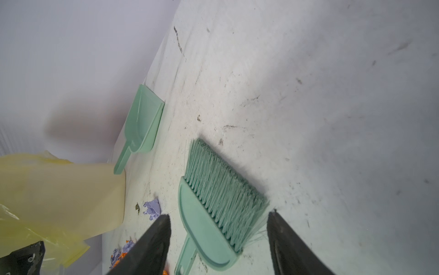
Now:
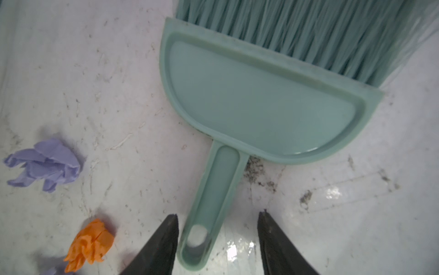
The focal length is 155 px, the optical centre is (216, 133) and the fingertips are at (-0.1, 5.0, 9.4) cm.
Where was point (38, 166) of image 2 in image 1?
[150, 209]
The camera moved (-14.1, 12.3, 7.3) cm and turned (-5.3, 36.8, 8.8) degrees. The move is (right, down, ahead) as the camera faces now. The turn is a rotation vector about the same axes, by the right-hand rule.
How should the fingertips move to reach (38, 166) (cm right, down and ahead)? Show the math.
In image 1: (150, 209)
Lens distortion: small, but non-square pixels can throw off triangulation
Depth by eye ~ 10.3 cm
Right of the camera = (x - centre x) * depth / focal length = (38 - 216) * 10.3 / 155 = -11.8 cm
Down from the camera = (y - centre y) * depth / focal length = (166 - 133) * 10.3 / 155 = 2.2 cm
From the fingertips = (right, down, depth) - fingertips = (-11.8, 2.2, 10.3) - (-0.1, 5.0, 9.4) = (-11.7, -2.8, 0.9) cm
Would closing now pinch that exact spot? no
